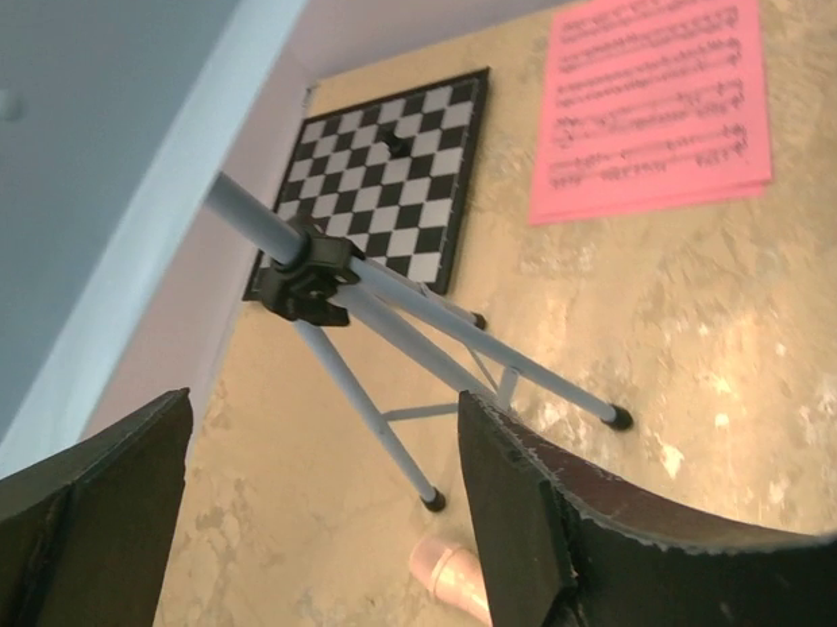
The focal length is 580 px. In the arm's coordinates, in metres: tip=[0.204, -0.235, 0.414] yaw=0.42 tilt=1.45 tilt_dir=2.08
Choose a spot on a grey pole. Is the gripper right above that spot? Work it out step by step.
Grey pole: at (311, 333)
Spot straight below the gripper: (650, 588)
Error right in the picture ≈ -0.100 m
Error up in the picture ≈ 0.112 m
Picture right, in the arm's axes = (cos(yaw), sin(yaw)) = (cos(0.42), sin(0.42)) = (0.913, 0.408)
Picture up, in the arm's axes = (-sin(yaw), cos(yaw)) = (-0.408, 0.913)
Move = error right × picture right + error up × picture up = -0.100 × (0.913, 0.408) + 0.112 × (-0.408, 0.913) = (-0.137, 0.061) m
New position = tip + move = (0.204, -0.235) + (-0.137, 0.061) = (0.067, -0.174) m
Length of the move = √((-0.137)² + 0.061²) = 0.150 m
Lined up (within 0.02 m)? 0.150 ≥ 0.02, so no
